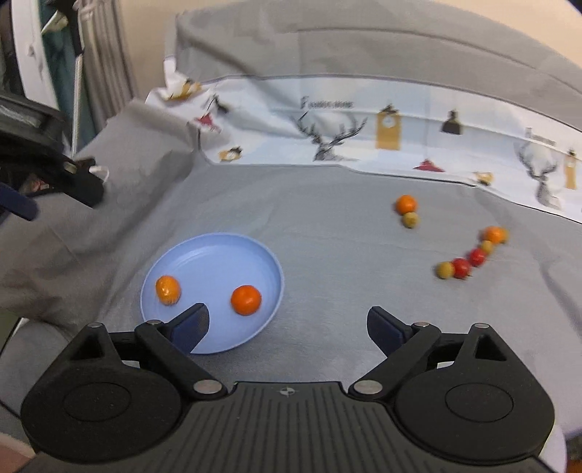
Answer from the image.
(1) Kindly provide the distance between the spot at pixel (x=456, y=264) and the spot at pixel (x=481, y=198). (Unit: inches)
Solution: 9.2
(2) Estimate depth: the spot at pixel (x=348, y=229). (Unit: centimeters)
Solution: 43.5
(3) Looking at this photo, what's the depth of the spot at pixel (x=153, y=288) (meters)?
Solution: 0.341
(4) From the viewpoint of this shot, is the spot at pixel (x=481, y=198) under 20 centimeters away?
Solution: nope
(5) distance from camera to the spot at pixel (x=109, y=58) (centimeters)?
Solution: 62.7
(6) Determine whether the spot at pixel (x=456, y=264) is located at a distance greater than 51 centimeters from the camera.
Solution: nope
